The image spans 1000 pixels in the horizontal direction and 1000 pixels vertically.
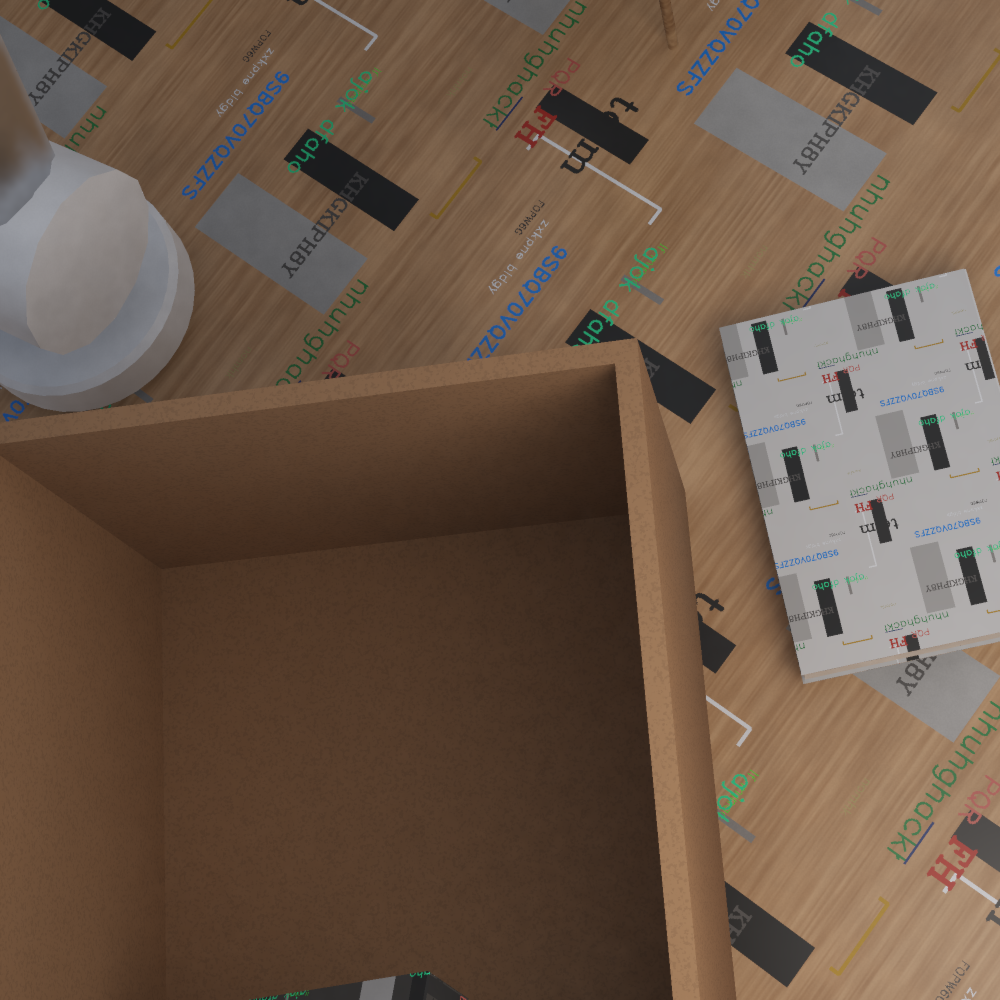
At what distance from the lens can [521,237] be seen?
1046 mm

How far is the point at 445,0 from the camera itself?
43.29 inches

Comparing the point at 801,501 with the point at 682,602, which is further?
the point at 801,501

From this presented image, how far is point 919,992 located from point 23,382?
1.883ft

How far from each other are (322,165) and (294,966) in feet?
1.48

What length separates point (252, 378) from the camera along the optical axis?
1.05 meters

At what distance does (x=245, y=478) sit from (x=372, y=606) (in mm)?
139

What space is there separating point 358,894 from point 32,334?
1.082 feet

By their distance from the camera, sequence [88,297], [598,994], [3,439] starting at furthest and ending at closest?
[88,297] → [598,994] → [3,439]

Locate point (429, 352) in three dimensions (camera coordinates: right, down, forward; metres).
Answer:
(-0.039, -0.082, 1.036)

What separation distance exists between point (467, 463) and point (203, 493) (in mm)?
130

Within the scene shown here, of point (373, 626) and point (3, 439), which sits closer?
point (3, 439)

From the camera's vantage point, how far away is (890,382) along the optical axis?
0.96 m

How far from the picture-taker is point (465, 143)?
1070mm

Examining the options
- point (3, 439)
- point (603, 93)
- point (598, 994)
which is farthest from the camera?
point (603, 93)

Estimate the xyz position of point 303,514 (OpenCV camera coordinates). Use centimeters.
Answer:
(-10.0, 0.7, 94.8)

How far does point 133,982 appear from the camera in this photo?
91.6 cm

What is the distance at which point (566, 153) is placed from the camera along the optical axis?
1.06 m

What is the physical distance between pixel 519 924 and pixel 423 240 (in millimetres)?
384

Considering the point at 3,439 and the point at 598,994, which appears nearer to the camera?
the point at 3,439

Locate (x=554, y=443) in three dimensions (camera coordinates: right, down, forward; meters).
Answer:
(0.025, -0.026, 0.869)

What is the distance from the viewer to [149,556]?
39.41 inches

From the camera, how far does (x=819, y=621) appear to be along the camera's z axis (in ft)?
3.05
